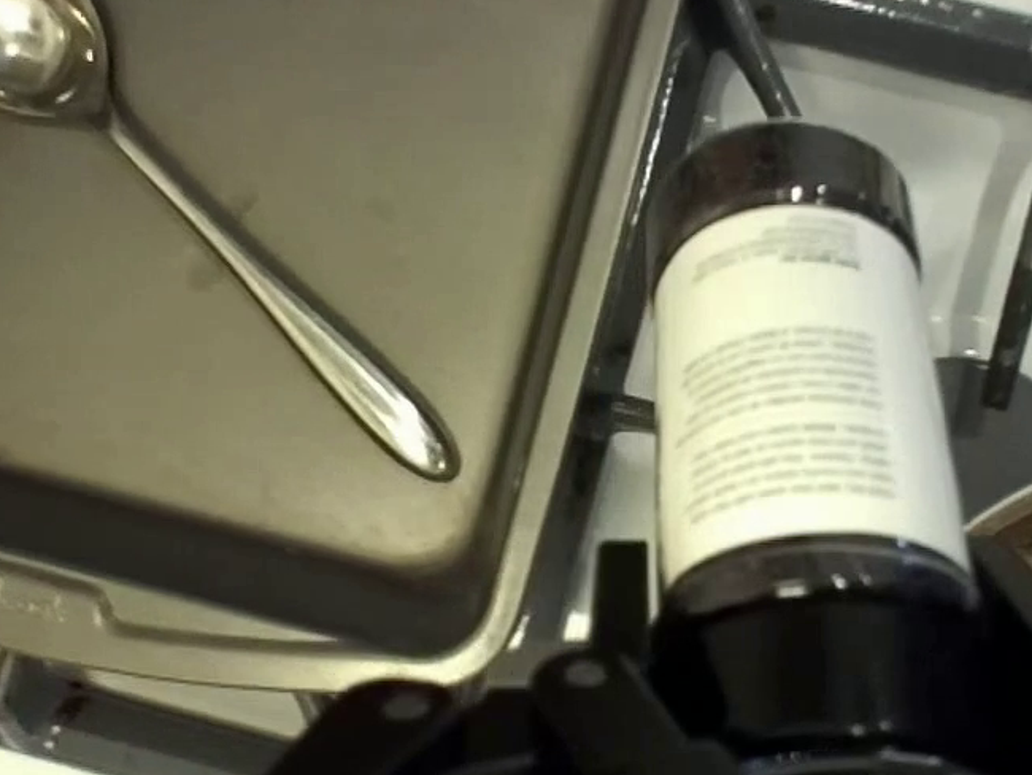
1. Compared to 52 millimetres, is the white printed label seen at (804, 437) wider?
No
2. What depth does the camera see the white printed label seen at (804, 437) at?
The depth is 144 millimetres.
